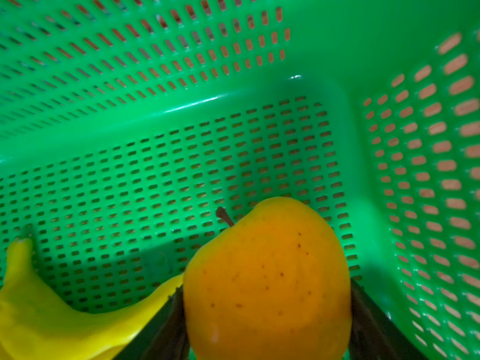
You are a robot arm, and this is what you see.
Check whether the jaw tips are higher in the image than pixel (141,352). yes
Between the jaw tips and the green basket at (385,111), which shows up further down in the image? the jaw tips
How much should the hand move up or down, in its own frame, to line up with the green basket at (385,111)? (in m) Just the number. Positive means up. +0.068
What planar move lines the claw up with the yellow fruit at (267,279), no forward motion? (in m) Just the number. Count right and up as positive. [-0.002, +0.025]
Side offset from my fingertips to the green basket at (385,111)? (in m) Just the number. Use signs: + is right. +0.062
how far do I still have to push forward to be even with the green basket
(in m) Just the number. 0.052
